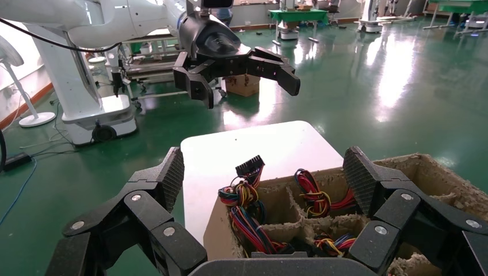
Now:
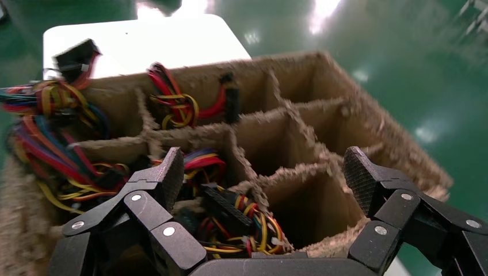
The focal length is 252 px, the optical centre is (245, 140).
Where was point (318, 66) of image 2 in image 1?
[421, 165]
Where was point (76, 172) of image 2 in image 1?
[262, 246]
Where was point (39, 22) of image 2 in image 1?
[157, 131]
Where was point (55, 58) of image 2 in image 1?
[237, 168]
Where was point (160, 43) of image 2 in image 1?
[262, 146]
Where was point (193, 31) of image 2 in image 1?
[287, 135]
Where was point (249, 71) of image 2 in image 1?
hidden
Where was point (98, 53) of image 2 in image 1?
[263, 164]
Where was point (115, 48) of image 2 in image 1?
[230, 151]
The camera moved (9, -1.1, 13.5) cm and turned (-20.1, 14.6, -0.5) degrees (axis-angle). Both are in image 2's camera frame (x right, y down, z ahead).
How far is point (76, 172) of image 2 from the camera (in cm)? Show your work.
Match in image 1: (262, 246)
Lens distortion: small
Corrected for the turn = (262, 246) rotated by (20.1, -14.6, 0.5) degrees = (197, 152)
Disparity in x = 197 - 76 = 121 px
Pixels from centre = 197 - 245 = -48 px
Depth = (focal length × move right - pixels from centre × move ahead) / disparity = (252 × 9 - (-48) × 13.5) / 121 = (2268 - (-648)) / 121 = 2916 / 121 = 24.1 cm
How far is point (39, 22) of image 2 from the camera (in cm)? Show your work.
Match in image 1: (157, 131)
Lens distortion: small
Corrected for the turn = (157, 131) rotated by (20.1, -14.6, 0.5) degrees = (64, 27)
Disparity in x = 64 - 39 = 25 px
Pixels from centre = 64 - 245 = -181 px
Depth = (focal length × move right - pixels from centre × move ahead) / disparity = (252 × 9 - (-181) × 13.5) / 25 = (2268 - (-2443.5)) / 25 = 4711.5 / 25 = 188.5 cm
